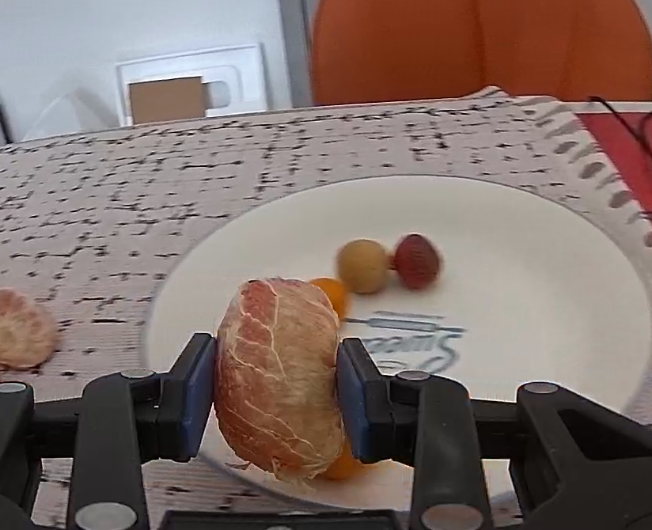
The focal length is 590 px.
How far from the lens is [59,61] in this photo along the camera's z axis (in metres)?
1.683

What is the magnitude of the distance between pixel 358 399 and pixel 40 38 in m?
1.937

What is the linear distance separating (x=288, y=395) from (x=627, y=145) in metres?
0.399

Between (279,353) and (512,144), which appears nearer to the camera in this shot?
(279,353)

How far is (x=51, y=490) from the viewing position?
0.636 ft

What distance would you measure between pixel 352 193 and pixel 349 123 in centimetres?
19.6

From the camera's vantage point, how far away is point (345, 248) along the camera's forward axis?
286 millimetres

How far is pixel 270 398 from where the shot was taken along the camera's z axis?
0.123 m

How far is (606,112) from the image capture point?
47.4cm

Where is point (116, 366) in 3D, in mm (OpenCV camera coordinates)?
(-98, 50, 265)

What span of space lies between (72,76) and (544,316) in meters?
1.832

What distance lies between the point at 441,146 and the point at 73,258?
268 mm

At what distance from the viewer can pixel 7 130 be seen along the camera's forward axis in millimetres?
1808

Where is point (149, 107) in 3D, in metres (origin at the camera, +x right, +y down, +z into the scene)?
(-0.541, -0.478, 1.710)

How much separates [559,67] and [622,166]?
16.07 inches

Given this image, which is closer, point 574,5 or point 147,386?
point 147,386

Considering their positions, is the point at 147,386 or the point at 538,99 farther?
the point at 538,99

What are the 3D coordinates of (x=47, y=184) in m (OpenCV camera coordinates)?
(-0.234, -0.064, 0.454)

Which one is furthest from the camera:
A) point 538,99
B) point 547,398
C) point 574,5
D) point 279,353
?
point 574,5

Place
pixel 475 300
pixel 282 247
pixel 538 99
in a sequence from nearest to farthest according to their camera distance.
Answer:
pixel 475 300
pixel 282 247
pixel 538 99

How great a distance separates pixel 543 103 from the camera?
1.602ft

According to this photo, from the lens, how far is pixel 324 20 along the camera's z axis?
680 mm

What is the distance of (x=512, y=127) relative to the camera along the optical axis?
0.440 metres
